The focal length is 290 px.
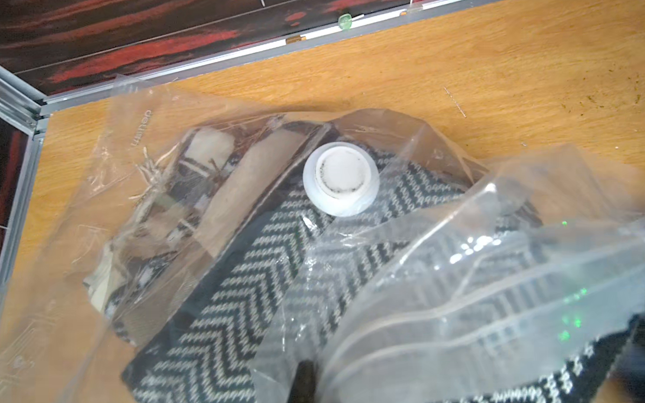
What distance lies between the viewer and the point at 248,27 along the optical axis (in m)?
0.439

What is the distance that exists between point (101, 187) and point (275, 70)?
0.963 ft

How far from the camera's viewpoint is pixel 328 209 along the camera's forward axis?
175 millimetres

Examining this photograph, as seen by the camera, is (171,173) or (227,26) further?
(227,26)

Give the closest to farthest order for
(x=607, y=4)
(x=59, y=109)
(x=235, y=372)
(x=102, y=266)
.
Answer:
(x=235, y=372)
(x=102, y=266)
(x=607, y=4)
(x=59, y=109)

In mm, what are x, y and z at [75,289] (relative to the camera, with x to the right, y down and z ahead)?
(-309, 103, 341)

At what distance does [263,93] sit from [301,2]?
13.5 cm

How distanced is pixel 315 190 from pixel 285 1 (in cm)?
35.9

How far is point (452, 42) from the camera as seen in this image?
0.411 metres

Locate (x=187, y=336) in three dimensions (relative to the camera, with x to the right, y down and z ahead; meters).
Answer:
(-0.083, 0.077, 0.171)

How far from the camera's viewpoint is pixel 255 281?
6.88 inches

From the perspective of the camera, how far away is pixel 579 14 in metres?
0.405

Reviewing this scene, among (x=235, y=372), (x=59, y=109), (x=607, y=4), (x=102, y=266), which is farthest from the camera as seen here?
(x=59, y=109)

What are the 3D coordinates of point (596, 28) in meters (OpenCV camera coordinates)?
(0.346, -0.206, 0.394)

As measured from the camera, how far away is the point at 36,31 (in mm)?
381

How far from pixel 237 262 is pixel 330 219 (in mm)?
64

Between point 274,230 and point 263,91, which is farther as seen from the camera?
point 263,91

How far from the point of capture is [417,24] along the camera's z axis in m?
0.429

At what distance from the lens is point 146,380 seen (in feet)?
0.546

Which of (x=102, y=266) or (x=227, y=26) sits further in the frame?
(x=227, y=26)

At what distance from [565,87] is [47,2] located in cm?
65.2

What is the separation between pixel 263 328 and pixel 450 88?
360mm

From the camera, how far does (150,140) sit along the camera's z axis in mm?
405
